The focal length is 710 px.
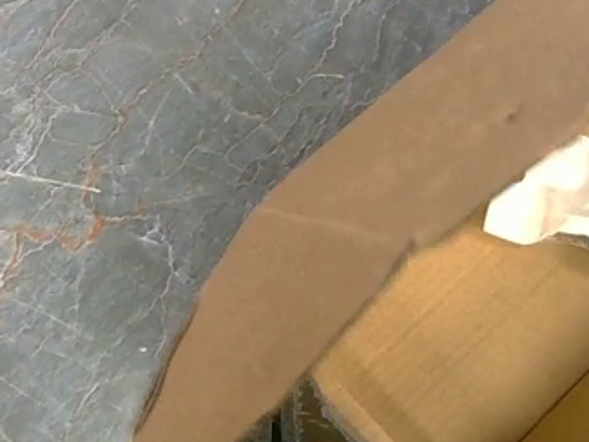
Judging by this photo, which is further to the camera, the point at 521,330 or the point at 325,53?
the point at 325,53

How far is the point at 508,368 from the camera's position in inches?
9.61

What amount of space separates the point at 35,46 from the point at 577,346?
0.220 m

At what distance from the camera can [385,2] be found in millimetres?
275

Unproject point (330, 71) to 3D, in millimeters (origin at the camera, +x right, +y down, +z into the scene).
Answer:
(13, -54, 266)

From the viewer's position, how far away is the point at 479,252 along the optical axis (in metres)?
0.253

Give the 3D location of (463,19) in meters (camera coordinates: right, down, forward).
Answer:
(0.063, -0.075, 0.276)

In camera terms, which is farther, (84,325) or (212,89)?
(212,89)

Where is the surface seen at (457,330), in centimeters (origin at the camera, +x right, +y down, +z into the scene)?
(5.7, 3.8, 24.5)

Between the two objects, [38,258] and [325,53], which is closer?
[38,258]

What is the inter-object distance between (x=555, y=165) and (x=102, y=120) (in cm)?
16.0

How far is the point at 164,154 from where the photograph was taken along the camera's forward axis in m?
0.253

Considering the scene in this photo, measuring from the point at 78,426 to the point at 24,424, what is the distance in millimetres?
18

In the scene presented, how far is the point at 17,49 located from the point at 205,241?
3.79 inches

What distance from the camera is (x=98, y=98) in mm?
256

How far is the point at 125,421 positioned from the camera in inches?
9.07

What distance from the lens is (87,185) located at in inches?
9.77

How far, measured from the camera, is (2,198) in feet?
0.802

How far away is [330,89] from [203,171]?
0.181ft

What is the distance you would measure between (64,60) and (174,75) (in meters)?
0.039

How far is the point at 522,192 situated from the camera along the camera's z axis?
0.248 metres
